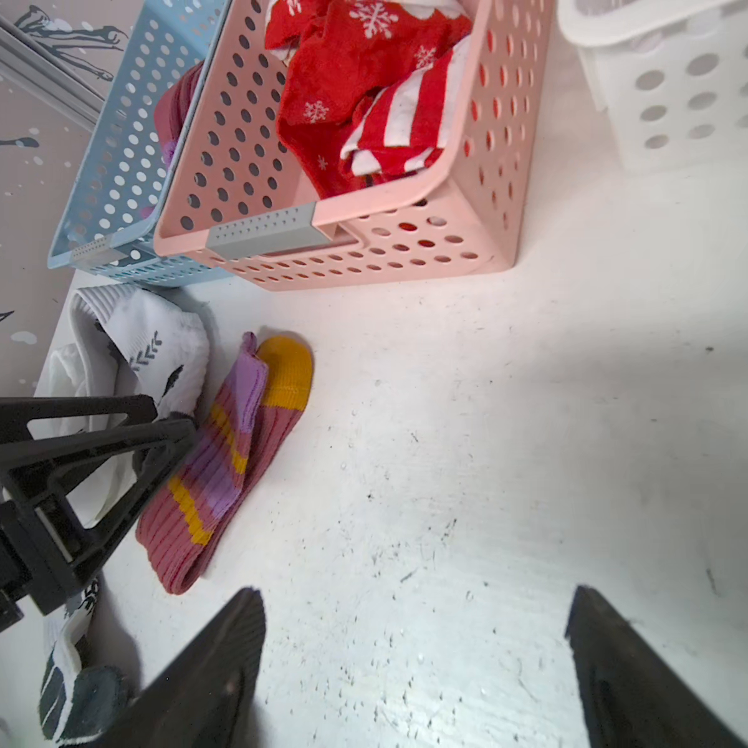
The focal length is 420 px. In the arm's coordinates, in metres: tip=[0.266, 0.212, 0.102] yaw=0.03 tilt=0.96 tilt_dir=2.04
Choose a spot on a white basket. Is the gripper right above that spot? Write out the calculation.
White basket: at (712, 79)
Going straight down, the gripper lands at: (536, 583)
Error right in the picture ≈ 0.088 m
Error up in the picture ≈ 0.145 m
Picture right, in the arm's axes = (cos(yaw), sin(yaw)) = (cos(0.03), sin(0.03)) = (1.000, 0.030)
Picture up, in the arm's axes = (-sin(yaw), cos(yaw)) = (-0.030, 1.000)
Move = error right * picture right + error up * picture up = 0.088 * (1.000, 0.030) + 0.145 * (-0.030, 1.000) = (0.084, 0.148) m
New position = tip + move = (0.266, 0.212) + (0.084, 0.148) = (0.350, 0.360) m
Length of the move = sqrt(0.084^2 + 0.148^2) = 0.170 m
Lined up (within 0.02 m)? 0.170 >= 0.02, so no
